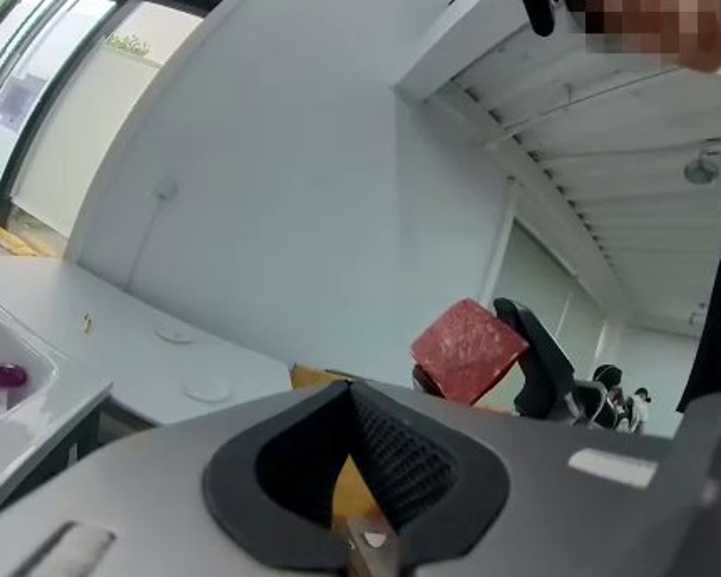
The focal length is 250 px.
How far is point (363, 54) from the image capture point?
3.777 ft

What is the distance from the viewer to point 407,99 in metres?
1.298

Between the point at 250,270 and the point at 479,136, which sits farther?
the point at 479,136

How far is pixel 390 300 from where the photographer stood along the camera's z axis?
4.660 ft

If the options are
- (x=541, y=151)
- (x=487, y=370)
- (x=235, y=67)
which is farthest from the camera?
(x=541, y=151)

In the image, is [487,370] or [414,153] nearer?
[487,370]

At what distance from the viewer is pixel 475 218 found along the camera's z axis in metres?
1.604

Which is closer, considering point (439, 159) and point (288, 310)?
point (288, 310)

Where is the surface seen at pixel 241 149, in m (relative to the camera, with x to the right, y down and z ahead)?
(-0.563, -0.655, 1.011)

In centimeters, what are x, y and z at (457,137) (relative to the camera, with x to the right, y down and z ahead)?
(67.0, -100.4, 147.3)

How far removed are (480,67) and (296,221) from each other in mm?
1486

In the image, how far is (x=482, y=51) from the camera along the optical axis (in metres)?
0.826

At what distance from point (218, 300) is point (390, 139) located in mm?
1262

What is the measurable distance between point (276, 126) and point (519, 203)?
1.956m

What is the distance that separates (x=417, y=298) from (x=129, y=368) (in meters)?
1.366

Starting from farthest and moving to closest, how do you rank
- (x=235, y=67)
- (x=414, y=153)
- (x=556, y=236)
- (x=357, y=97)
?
(x=556, y=236)
(x=414, y=153)
(x=357, y=97)
(x=235, y=67)

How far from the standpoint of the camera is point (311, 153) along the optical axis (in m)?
1.141

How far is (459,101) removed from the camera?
4.373 feet

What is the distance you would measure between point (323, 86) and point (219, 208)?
867 mm

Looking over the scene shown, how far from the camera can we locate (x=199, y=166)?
952mm

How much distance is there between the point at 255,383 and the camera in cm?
75.5

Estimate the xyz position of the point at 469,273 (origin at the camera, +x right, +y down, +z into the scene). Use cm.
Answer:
(73.5, -9.4, 163.5)

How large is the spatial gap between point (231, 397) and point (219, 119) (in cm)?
120.2
